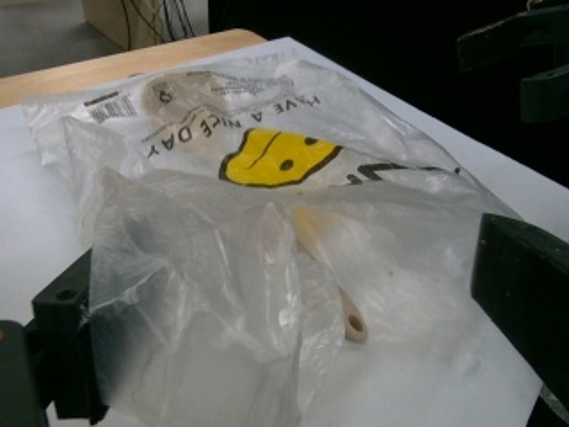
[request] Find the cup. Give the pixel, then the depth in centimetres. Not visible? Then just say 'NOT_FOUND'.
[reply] NOT_FOUND
